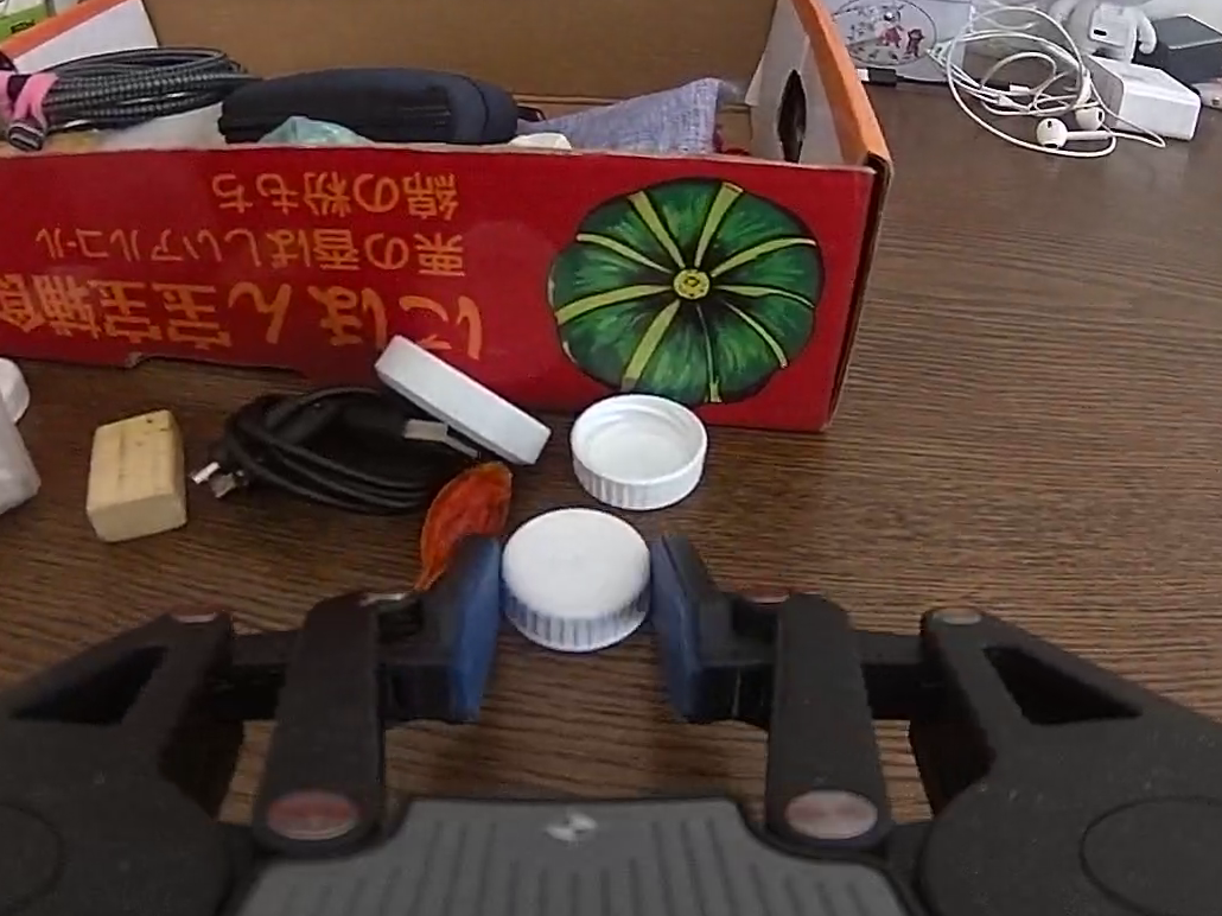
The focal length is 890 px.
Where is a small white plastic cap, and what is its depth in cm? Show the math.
Location: (636, 446)
Edge pixels: (572, 453), (706, 453)
Apparent size = 706 − 572 = 134 px
True size ≈ 3.0 cm
Distance = focal length × true size / apparent size = 890 × 3.0 / 134 = 19.9 cm
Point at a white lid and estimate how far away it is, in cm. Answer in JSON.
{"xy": [577, 570], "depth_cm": 13.1}
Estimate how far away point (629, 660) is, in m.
0.160
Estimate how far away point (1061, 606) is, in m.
0.165
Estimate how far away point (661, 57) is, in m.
0.384
